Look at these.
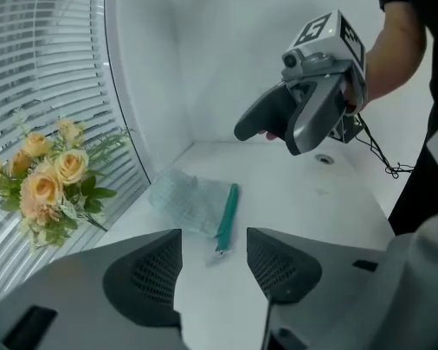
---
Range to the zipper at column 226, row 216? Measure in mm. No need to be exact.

252

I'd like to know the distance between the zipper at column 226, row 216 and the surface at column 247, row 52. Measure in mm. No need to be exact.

515

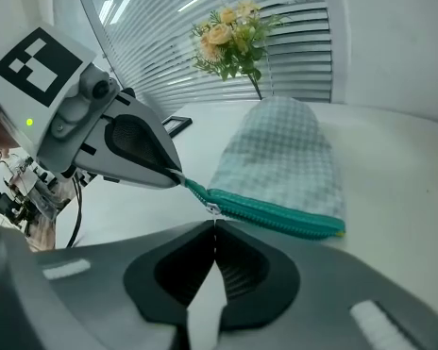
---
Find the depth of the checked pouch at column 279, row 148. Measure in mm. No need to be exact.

197

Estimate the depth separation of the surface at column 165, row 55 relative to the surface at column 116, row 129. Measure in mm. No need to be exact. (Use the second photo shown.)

294

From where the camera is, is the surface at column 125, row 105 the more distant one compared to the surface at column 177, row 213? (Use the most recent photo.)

no

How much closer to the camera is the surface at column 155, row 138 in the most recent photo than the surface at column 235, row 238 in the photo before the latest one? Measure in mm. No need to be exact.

80

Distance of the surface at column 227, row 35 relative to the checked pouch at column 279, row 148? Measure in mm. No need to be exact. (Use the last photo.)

208

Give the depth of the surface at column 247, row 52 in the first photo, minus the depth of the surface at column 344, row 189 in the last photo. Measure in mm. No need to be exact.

182

